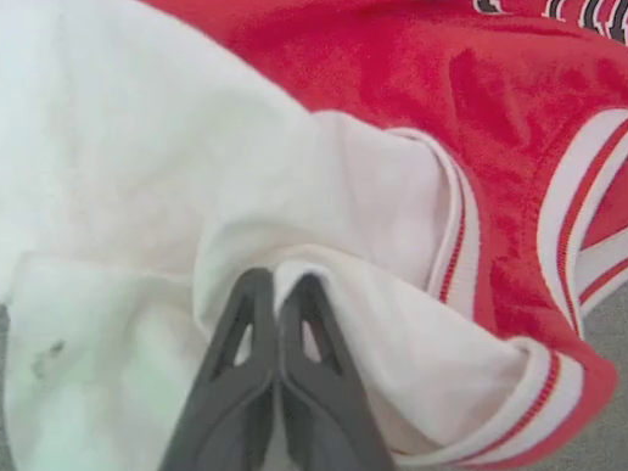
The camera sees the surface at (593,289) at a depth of 20 centimeters.
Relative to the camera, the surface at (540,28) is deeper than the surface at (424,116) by 3 centimeters.
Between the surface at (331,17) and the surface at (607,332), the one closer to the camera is the surface at (331,17).
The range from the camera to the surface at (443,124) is 17 centimeters.
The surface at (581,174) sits 18 centimeters from the camera.
